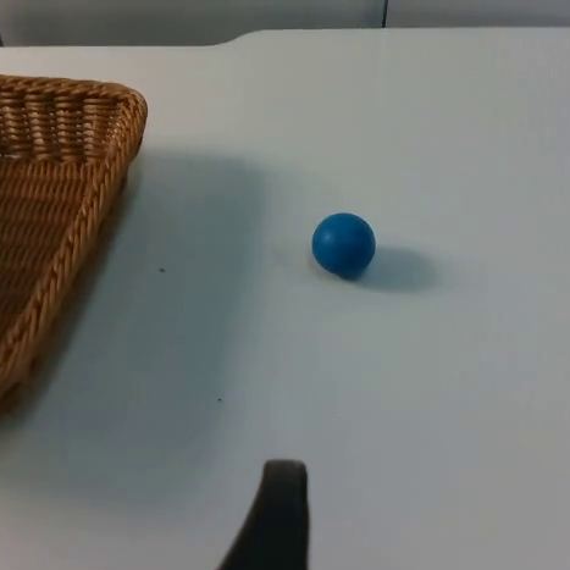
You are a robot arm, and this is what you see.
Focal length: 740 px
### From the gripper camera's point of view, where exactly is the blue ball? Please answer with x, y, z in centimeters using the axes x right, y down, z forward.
(5.5, -5.1, 50.1)

